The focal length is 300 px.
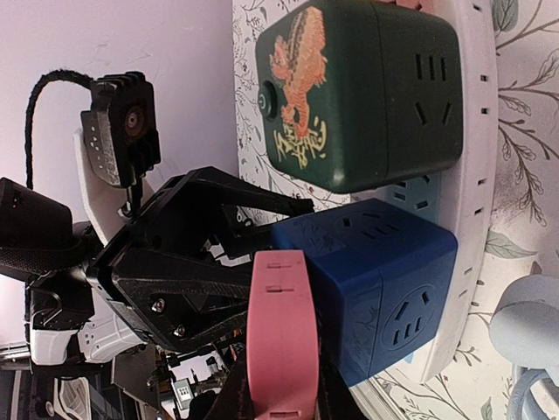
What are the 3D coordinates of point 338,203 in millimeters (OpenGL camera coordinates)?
(47, 4, -241)

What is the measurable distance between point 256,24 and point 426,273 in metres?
0.326

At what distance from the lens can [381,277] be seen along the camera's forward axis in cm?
9.1

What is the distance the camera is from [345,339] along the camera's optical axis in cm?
9.3

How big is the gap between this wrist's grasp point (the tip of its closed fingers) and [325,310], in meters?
0.023

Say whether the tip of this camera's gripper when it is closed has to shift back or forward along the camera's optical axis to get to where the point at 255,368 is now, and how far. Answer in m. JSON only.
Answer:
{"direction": "back", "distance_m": 0.026}

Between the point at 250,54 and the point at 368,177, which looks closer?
the point at 368,177

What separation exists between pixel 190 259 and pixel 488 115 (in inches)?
5.59

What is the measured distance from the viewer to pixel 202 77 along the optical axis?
1.492 feet

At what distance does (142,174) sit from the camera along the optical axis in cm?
14.3

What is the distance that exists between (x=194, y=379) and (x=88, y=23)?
3692mm

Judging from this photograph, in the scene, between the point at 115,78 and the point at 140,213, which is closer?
the point at 115,78

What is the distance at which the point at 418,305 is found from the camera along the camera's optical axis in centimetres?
10.5

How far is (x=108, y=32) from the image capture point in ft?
1.161

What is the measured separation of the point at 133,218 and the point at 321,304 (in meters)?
0.122

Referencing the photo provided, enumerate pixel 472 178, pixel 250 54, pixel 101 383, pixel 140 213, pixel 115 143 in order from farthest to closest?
pixel 101 383, pixel 250 54, pixel 140 213, pixel 115 143, pixel 472 178

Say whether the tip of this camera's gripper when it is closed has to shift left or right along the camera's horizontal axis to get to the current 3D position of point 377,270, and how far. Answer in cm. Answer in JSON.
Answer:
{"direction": "right", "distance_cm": 3.0}

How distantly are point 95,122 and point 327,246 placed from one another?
4.48 inches

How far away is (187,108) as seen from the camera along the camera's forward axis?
1.539ft

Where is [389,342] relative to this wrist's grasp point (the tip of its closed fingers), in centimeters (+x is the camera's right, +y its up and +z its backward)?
(4.1, 0.0, -1.1)

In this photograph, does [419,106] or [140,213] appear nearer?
[419,106]

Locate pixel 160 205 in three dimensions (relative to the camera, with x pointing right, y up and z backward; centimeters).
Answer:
(-7.0, 0.2, -16.3)

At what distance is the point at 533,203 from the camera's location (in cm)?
9.4

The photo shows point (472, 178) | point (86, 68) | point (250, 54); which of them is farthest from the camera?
point (86, 68)

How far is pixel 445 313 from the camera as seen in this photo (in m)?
0.120

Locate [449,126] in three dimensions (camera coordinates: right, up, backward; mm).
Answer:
(57, 28, -88)

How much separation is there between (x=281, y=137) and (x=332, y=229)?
0.043 m
